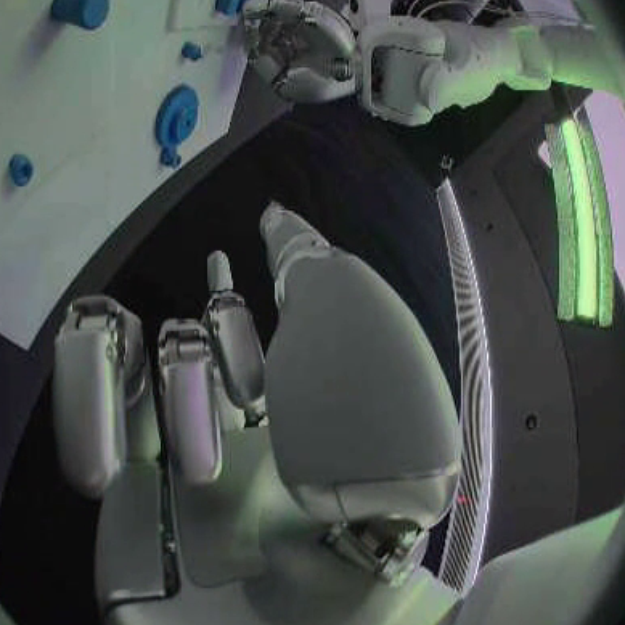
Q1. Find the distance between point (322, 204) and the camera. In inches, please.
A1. 39.5 inches

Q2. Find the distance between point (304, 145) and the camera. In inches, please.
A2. 42.9 inches

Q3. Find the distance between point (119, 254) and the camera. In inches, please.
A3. 8.4 inches

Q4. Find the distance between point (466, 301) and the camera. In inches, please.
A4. 55.2 inches

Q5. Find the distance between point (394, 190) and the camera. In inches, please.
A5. 58.4 inches

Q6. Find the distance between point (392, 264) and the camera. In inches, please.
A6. 45.9 inches

